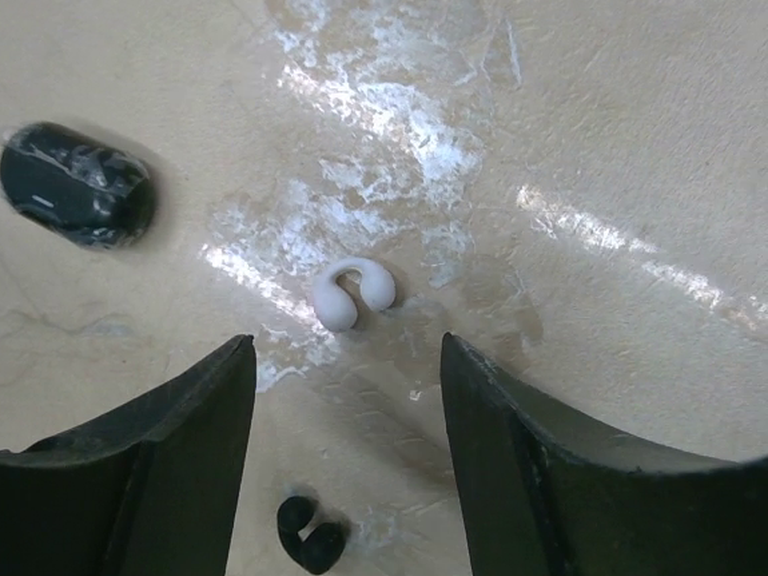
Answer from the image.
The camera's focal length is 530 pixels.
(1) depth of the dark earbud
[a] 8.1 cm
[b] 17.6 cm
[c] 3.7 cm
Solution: b
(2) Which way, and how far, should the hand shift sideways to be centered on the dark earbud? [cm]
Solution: left by 1.0 cm
